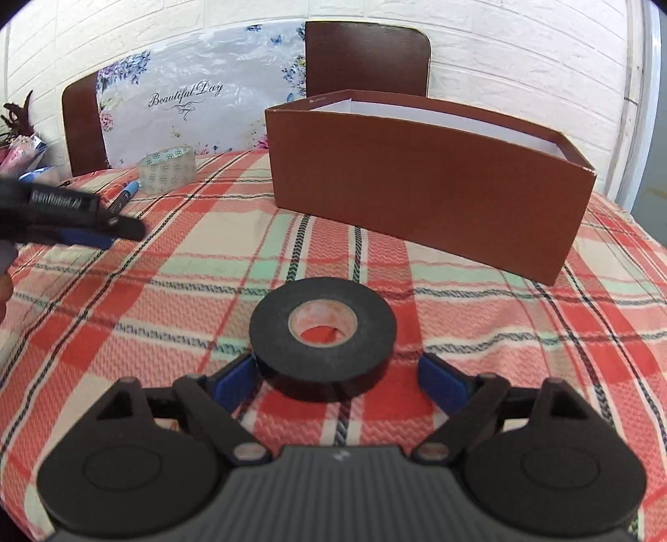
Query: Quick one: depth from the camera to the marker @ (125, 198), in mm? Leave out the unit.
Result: 336
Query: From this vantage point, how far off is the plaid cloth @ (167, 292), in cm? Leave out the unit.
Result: 20.2
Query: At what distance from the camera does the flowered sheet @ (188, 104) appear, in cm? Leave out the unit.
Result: 45.1
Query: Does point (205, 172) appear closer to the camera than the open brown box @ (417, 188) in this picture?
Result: No.
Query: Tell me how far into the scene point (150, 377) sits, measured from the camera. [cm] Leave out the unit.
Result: 14.4
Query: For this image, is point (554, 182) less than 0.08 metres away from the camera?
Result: No.
